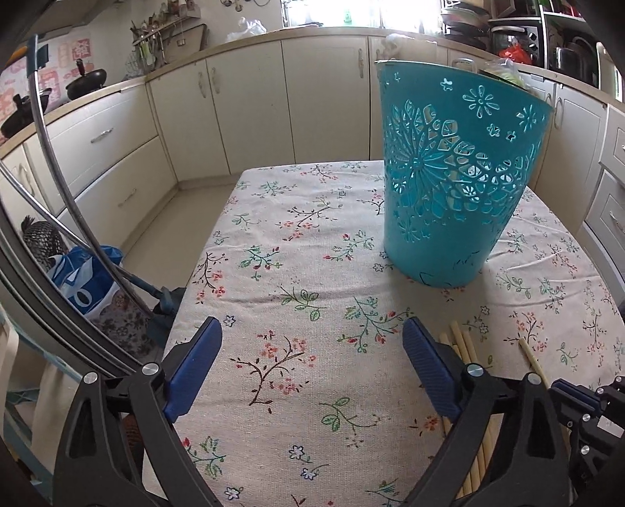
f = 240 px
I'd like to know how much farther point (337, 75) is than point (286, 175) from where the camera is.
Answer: Around 0.497 meters
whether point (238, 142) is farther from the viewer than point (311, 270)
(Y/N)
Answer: Y
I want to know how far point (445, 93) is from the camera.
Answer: Around 0.084 meters
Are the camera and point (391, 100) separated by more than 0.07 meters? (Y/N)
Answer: Y
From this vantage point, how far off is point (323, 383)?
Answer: Around 0.131 meters
